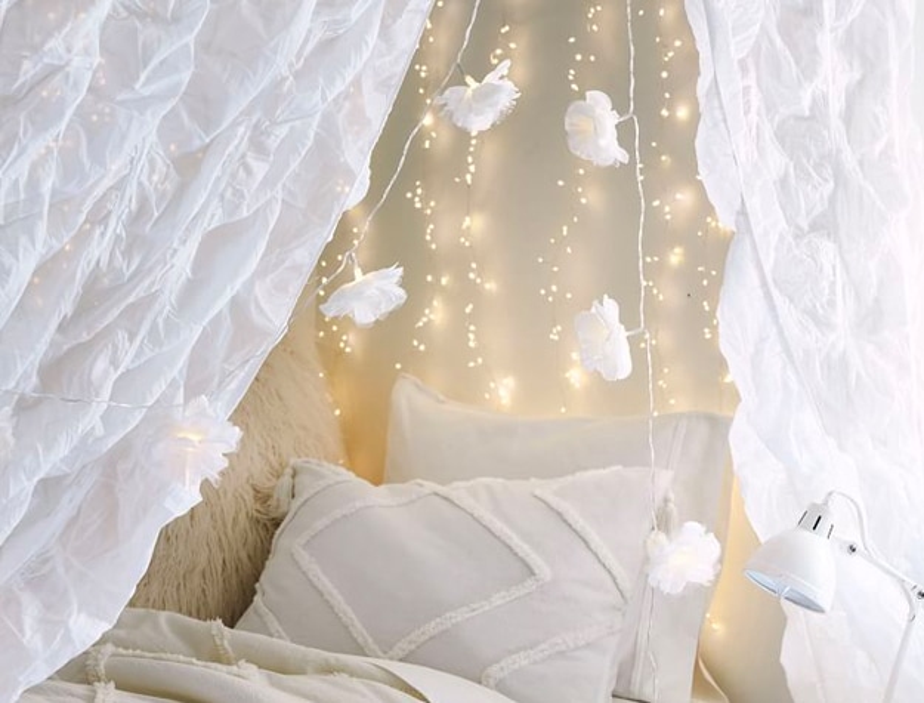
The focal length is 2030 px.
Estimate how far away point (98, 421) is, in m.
1.903
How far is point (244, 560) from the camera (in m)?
2.948
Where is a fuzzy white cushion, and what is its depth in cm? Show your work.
Pixel: (244, 489)
Edges: (182, 613), (312, 326)
Size in pixels = √((312 − 182)² + (613 − 326)²) = 315 px
Real size ≈ 46.1 cm
Depth = focal length × real size ÷ size in pixels = 2030 × 46.1 ÷ 315 = 297.1 cm
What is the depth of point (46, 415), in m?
1.860
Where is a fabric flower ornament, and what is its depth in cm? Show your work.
Pixel: (197, 443)
Edges: (160, 461), (234, 425)
Size in pixels = √((234 − 160)² + (461 − 425)²) = 82 px
Real size ≈ 7.9 cm
Depth = focal length × real size ÷ size in pixels = 2030 × 7.9 ÷ 82 = 195.6 cm
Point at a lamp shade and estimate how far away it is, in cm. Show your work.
Pixel: (799, 563)
Edges: (785, 598), (822, 505)
Size in pixels = √((822 − 785)² + (598 − 505)²) = 100 px
Real size ≈ 11.1 cm
Depth = focal length × real size ÷ size in pixels = 2030 × 11.1 ÷ 100 = 225.3 cm
